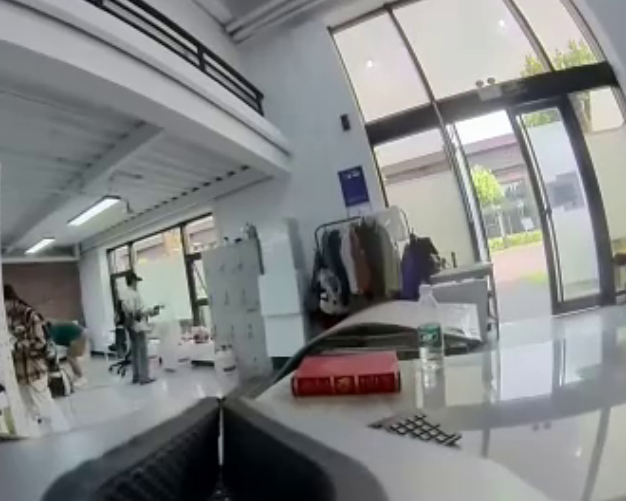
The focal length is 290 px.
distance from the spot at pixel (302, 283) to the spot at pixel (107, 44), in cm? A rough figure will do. Approximately 292 cm.
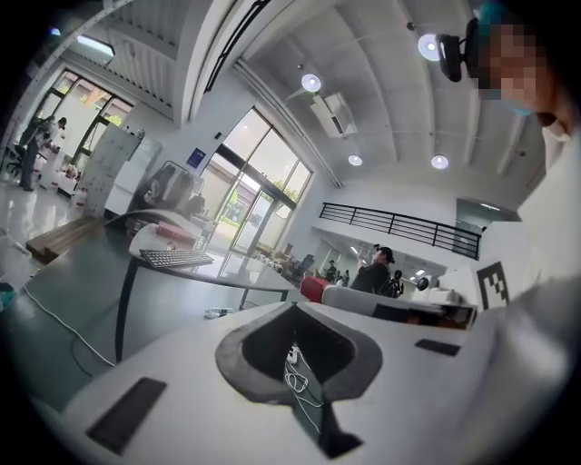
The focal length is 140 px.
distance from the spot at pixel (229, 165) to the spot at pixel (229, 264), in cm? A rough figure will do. Approximately 372 cm.
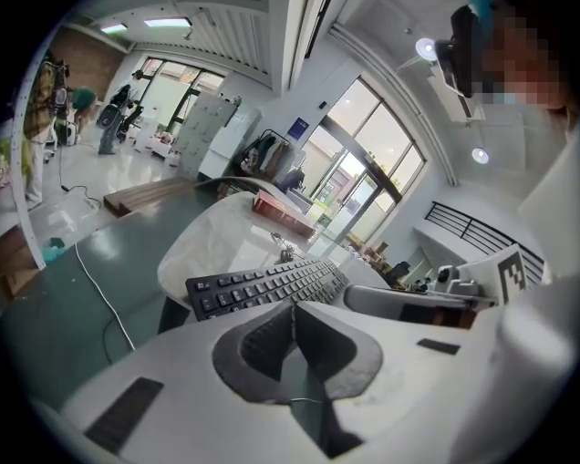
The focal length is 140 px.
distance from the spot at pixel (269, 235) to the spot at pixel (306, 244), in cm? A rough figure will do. Approximately 18 cm.
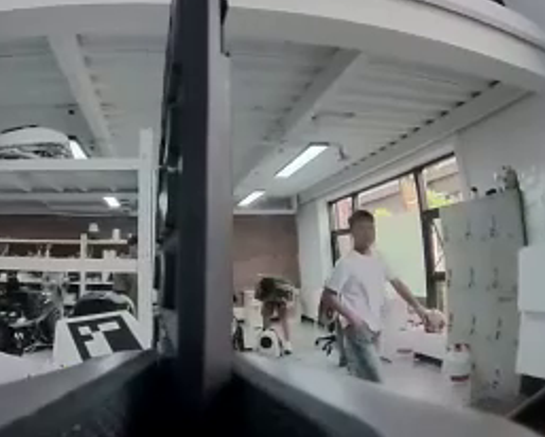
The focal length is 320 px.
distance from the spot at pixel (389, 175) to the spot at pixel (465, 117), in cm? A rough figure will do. Approximately 166 cm.
